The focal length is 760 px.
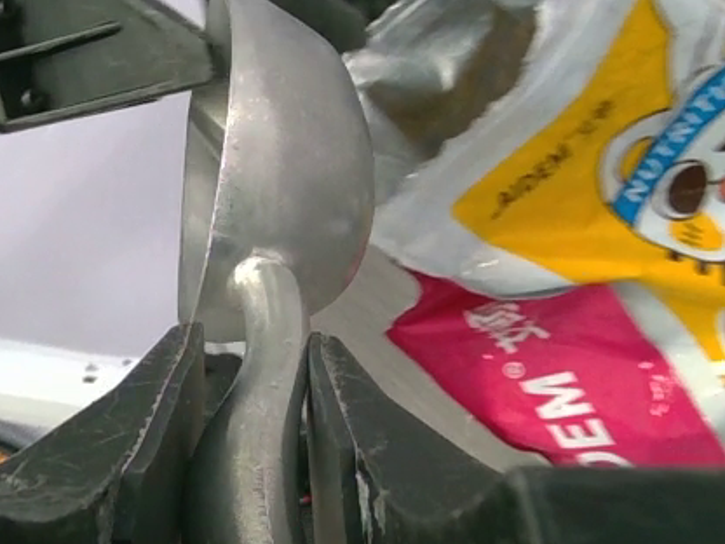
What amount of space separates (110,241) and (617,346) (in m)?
0.610

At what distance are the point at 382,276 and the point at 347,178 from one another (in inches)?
22.00

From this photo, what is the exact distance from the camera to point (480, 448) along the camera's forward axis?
1.822ft

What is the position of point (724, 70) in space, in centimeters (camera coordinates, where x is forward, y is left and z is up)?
(30.5, -13.6, 7.7)

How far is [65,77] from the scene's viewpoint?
0.235m

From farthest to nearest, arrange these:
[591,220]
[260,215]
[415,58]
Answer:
[415,58] → [591,220] → [260,215]

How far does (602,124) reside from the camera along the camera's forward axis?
291 mm

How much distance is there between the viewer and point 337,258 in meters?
0.178

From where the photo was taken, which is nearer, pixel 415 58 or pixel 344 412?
pixel 344 412

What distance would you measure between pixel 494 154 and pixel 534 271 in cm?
5.5

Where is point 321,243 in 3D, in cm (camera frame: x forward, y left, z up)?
(17.4, 1.0, 0.7)

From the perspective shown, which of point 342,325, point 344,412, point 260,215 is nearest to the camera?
point 344,412

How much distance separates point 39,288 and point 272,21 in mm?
700

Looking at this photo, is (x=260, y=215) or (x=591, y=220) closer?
(x=260, y=215)

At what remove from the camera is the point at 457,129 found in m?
0.421

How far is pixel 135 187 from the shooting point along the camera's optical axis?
31.48 inches

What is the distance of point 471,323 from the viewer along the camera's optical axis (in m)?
0.351

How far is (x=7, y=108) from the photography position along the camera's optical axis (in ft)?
0.769

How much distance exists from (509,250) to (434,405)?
0.323m

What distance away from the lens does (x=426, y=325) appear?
0.342m

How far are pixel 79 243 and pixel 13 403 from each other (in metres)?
0.312

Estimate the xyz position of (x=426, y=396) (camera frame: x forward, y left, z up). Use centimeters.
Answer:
(61.6, -4.9, -10.0)

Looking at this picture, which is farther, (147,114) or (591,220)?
(147,114)
